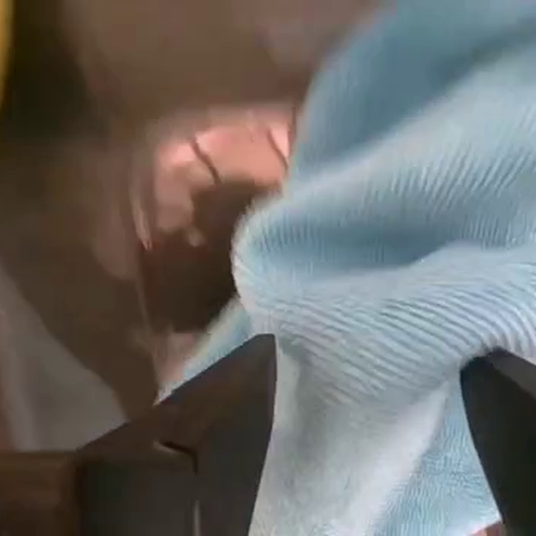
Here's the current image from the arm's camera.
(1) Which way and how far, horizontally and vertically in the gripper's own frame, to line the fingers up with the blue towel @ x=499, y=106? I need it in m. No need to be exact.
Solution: 0.03 meters right, 0.05 meters up.
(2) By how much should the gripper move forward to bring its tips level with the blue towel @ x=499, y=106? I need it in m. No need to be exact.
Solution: 0.02 meters.
